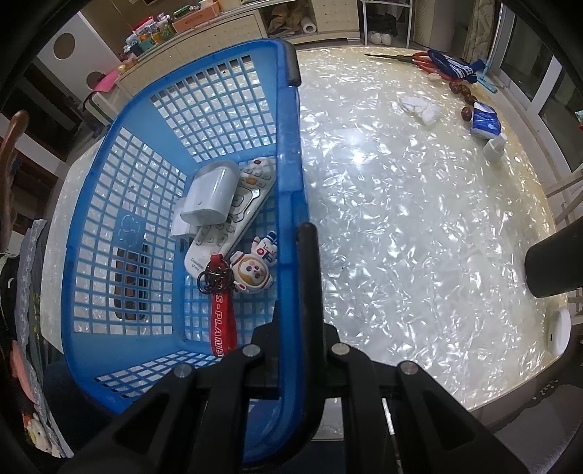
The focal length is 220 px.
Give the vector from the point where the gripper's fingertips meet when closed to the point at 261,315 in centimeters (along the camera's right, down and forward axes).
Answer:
(-3.1, 2.5, 7.0)

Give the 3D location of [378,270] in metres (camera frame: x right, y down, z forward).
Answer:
(0.077, 0.020, 0.194)

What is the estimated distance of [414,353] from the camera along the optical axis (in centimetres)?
16.6

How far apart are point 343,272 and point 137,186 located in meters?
0.223

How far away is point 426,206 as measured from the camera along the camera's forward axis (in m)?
0.199

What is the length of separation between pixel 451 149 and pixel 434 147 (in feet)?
0.085

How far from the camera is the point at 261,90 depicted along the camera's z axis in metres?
0.173

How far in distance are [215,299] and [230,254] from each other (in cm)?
4.3

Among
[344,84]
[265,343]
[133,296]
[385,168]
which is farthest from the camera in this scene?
[344,84]

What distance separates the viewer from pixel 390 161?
0.722 ft

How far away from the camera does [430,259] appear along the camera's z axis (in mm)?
185

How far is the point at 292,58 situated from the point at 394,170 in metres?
0.162

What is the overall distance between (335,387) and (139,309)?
0.630 feet

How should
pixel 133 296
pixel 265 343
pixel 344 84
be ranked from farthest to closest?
pixel 344 84 → pixel 133 296 → pixel 265 343

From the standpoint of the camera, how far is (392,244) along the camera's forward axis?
197mm

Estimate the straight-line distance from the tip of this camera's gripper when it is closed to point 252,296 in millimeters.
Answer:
86

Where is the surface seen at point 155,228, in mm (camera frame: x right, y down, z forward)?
(-147, -22, 204)

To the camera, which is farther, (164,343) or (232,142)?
(232,142)

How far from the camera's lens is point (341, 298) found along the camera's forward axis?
19.3cm

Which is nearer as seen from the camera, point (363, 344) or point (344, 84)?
point (363, 344)

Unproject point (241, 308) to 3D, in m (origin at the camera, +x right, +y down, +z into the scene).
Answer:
(-0.051, 0.057, 0.203)

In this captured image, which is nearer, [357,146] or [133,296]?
[133,296]

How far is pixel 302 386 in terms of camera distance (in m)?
0.058

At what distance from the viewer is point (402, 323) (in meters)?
0.176

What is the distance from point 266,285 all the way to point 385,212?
0.133m

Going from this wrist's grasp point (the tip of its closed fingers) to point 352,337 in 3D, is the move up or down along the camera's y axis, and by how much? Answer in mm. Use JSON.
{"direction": "down", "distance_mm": 42}

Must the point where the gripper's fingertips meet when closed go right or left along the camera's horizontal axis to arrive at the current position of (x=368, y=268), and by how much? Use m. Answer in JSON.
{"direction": "right", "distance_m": 0.067}
